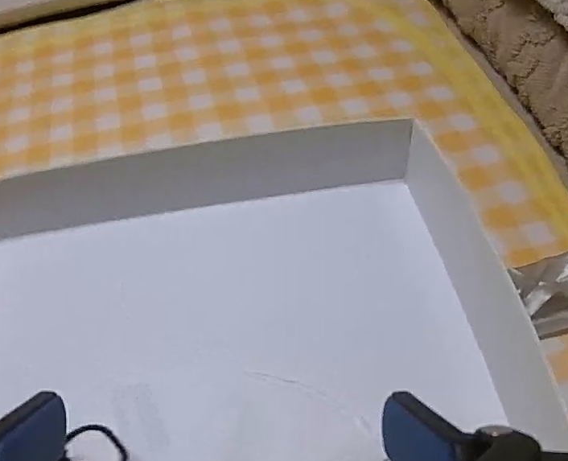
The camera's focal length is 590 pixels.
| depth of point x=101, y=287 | 34.5 cm |
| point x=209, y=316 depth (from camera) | 33.0 cm |
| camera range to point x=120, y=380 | 30.2 cm |
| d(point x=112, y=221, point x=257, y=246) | 9.9 cm |
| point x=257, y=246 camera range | 36.6 cm |
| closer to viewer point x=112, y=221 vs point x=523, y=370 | point x=523, y=370 |
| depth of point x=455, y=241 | 33.6 cm |
